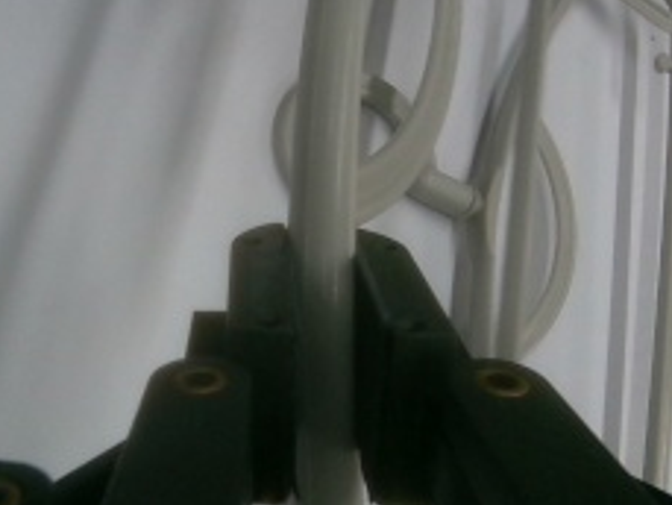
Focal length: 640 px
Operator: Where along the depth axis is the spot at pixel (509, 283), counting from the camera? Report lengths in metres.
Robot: Approx. 0.260 metres
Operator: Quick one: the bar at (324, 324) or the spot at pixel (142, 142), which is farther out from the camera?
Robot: The spot at pixel (142, 142)
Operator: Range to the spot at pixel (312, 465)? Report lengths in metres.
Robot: Approx. 0.093 metres
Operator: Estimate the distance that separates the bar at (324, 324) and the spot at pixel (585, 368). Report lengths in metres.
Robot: Approx. 0.215 metres
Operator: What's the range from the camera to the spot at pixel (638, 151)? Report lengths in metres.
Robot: Approx. 0.326 metres
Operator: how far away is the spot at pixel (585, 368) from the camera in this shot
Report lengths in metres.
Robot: Approx. 0.278 metres
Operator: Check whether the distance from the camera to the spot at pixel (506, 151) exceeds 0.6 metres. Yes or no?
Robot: No
